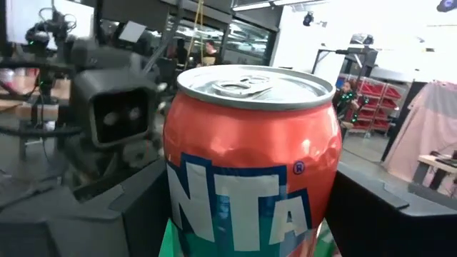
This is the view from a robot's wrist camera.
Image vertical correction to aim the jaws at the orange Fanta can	Up.
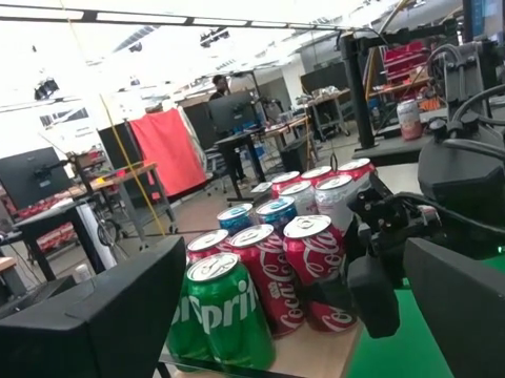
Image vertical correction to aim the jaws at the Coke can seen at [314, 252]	Down.
